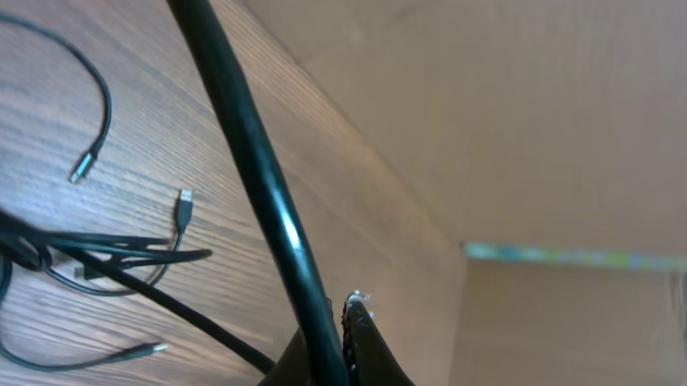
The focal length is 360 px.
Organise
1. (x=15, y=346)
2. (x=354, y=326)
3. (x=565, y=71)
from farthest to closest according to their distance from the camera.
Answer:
(x=565, y=71) > (x=15, y=346) > (x=354, y=326)

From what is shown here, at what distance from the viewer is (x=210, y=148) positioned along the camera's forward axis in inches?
16.59

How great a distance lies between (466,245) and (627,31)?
66.5 centimetres

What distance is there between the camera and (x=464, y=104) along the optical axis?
0.52 meters

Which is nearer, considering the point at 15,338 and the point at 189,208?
the point at 15,338

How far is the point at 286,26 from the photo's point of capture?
19.34 inches

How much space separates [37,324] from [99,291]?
0.157 feet

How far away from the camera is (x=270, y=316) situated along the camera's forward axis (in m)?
0.47

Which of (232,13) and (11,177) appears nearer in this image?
(11,177)

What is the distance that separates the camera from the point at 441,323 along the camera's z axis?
2.813 feet

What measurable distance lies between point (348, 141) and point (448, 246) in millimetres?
450

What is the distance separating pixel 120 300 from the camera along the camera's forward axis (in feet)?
1.11

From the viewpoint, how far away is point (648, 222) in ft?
2.10

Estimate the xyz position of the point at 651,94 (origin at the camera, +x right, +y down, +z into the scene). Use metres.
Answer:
(0.370, -0.119, 0.421)

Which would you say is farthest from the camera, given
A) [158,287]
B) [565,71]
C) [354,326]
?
[565,71]

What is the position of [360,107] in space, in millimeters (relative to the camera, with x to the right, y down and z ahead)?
(29, -143, 593)

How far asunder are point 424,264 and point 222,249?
0.51 metres

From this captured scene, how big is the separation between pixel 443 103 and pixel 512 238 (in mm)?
466

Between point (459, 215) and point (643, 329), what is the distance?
42.0 centimetres

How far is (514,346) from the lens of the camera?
0.82 meters

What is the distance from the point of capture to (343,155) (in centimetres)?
61.1

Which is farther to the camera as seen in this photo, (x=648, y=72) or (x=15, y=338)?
(x=648, y=72)

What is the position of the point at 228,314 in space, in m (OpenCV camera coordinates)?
(-0.138, 0.147, 0.427)
